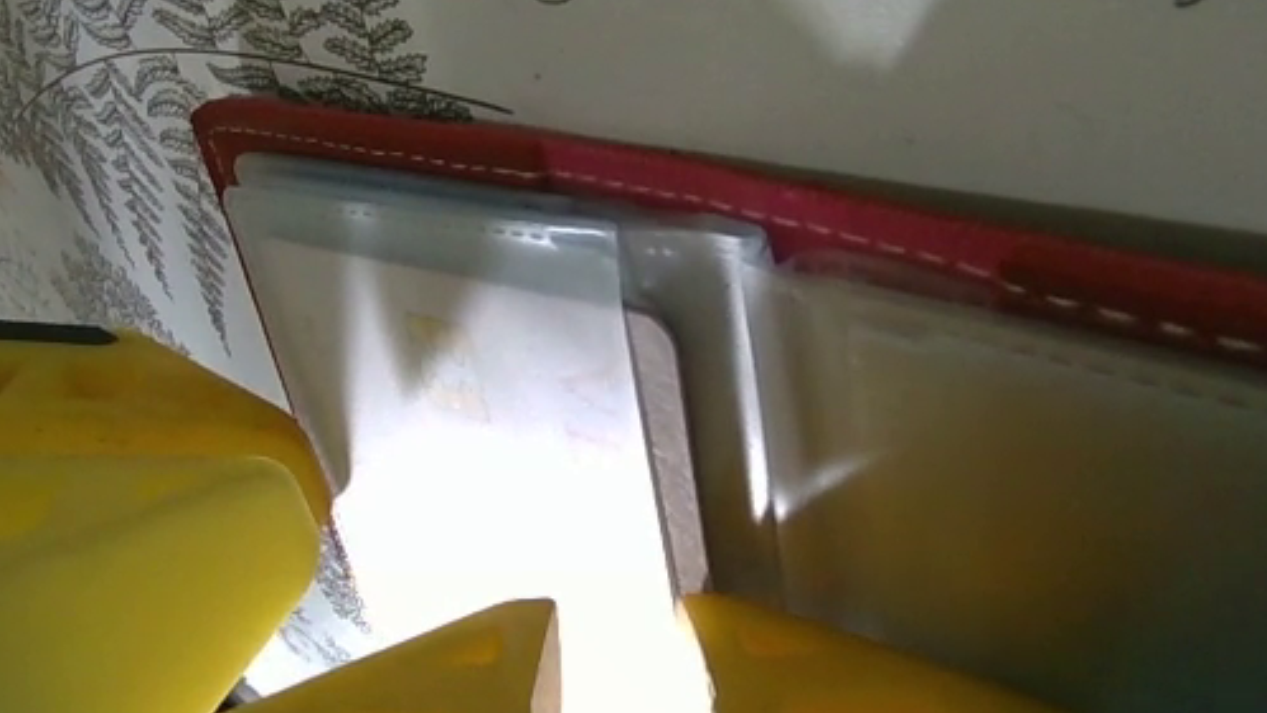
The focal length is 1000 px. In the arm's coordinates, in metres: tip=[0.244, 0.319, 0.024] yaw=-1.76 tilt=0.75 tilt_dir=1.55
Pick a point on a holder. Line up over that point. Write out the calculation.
Holder: at (1011, 249)
Going straight down, the gripper lands at: (661, 608)
Error right in the image ≈ 0.024 m
Error up in the image ≈ 0.047 m
Image right, in the arm's axes = (cos(yaw), sin(yaw)) = (cos(-1.76), sin(-1.76)) = (-0.188, -0.982)
Image up, in the arm's axes = (-sin(yaw), cos(yaw)) = (0.982, -0.188)
Move = error right × image right + error up × image up = 0.024 × (-0.188, -0.982) + 0.047 × (0.982, -0.188) = (0.042, -0.032) m
Target = tip + move = (0.244, 0.319) + (0.042, -0.032) = (0.286, 0.287) m
Length of the move = √(0.042² + (-0.032)²) = 0.053 m
Lined up to begin with (within 0.02 m)? 0.053 ≥ 0.02, so no
